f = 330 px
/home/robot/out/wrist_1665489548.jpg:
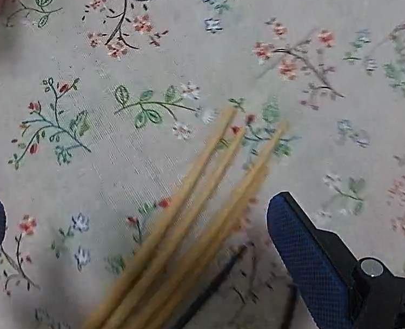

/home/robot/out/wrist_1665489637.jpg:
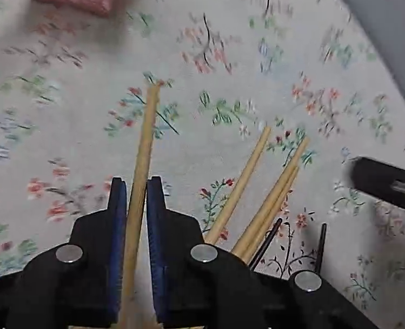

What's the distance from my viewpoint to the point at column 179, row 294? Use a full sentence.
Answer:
The point at column 179, row 294 appears at a camera distance of 3.0 inches.
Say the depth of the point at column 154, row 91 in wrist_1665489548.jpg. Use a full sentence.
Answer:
Along the camera's viewing axis, the point at column 154, row 91 in wrist_1665489548.jpg is 6.7 inches out.
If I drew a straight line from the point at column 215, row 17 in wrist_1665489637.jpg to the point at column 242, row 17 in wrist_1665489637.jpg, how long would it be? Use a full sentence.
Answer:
Between the point at column 215, row 17 in wrist_1665489637.jpg and the point at column 242, row 17 in wrist_1665489637.jpg, the distance is 1.0 inches.
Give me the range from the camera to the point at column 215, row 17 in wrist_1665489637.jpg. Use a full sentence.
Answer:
Looking through the camera, the point at column 215, row 17 in wrist_1665489637.jpg is about 9.8 inches away.
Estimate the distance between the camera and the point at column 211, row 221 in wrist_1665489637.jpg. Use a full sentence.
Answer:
The point at column 211, row 221 in wrist_1665489637.jpg appears at a camera distance of 7.9 inches.
